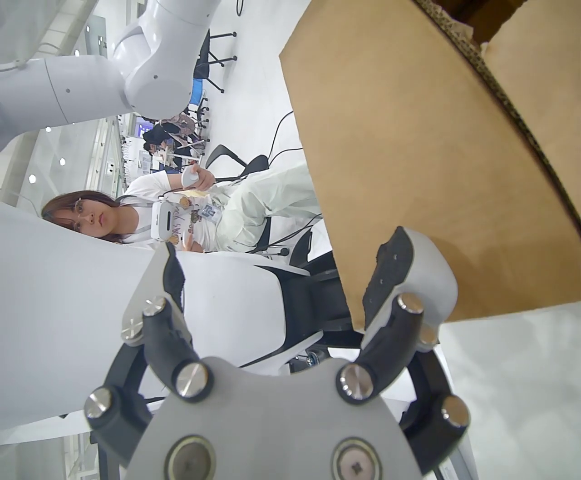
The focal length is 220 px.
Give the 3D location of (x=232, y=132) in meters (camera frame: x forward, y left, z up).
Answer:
(2.712, 0.614, 1.248)

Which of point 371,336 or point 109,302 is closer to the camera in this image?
point 371,336

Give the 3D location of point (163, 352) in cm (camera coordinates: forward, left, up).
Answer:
(6.2, 3.5, -3.6)

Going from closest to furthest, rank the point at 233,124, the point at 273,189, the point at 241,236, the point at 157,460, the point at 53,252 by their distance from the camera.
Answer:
1. the point at 157,460
2. the point at 53,252
3. the point at 273,189
4. the point at 241,236
5. the point at 233,124

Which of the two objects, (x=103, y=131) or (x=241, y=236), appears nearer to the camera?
(x=241, y=236)

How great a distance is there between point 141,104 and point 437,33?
1.311 feet

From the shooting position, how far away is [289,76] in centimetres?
21.6

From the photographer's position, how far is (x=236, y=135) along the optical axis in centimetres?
257.7

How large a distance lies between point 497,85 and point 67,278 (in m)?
0.39

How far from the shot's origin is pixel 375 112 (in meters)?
0.14

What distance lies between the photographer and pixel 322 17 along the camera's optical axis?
0.592 feet

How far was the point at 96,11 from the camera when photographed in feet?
12.58

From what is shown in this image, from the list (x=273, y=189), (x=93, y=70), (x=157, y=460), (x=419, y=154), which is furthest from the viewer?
(x=273, y=189)

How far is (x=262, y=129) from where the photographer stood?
2.02 metres

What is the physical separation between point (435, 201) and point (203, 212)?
1.02 m

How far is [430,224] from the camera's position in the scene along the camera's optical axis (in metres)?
0.11

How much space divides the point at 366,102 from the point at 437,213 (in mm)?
89

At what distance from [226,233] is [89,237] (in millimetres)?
639

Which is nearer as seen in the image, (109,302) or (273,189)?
(109,302)

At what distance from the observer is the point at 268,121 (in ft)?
6.29

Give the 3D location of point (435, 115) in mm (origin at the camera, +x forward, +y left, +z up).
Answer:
(109, -83, 62)

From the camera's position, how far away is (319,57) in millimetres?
181

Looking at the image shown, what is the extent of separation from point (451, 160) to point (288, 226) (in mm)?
861
